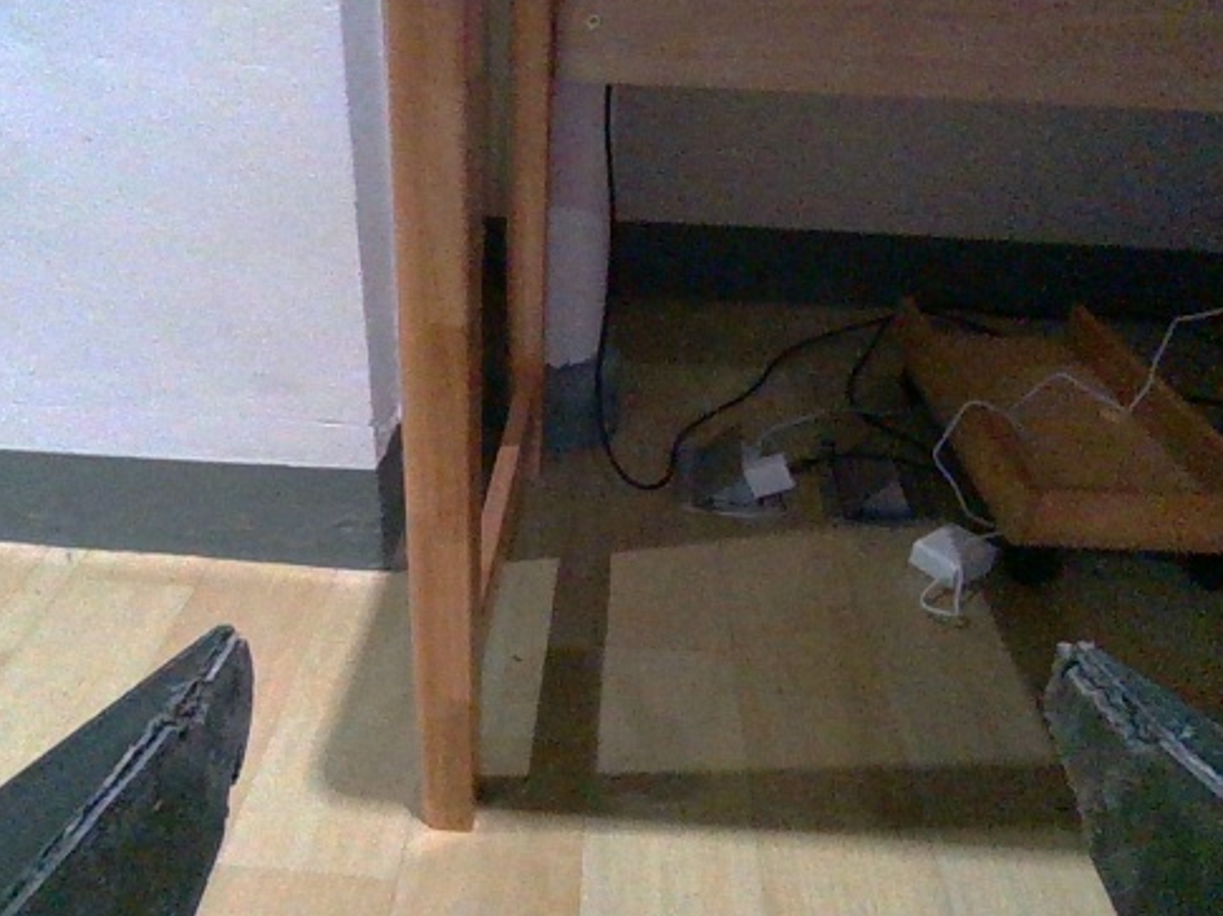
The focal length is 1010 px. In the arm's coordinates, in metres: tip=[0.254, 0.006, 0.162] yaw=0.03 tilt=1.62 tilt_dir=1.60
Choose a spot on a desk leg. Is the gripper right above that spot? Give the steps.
Desk leg: pixel (427, 346)
Where the gripper would land: below the picture
Offset right in the picture ≈ -0.069 m
Offset up in the picture ≈ 0.373 m
Picture right, in the arm's axes = (cos(yaw), sin(yaw)) = (cos(0.03), sin(0.03)) = (1.000, 0.030)
Picture up, in the arm's axes = (-sin(yaw), cos(yaw)) = (-0.030, 1.000)
Move = offset right × picture right + offset up × picture up = -0.069 × (1.000, 0.030) + 0.373 × (-0.030, 1.000) = (-0.080, 0.371) m
Target = tip + move = (0.254, 0.006) + (-0.080, 0.371) = (0.174, 0.377) m
Length of the move = √((-0.080)² + 0.371²) = 0.380 m
Lined up (within 0.02 m)? 0.380 ≥ 0.02, so no
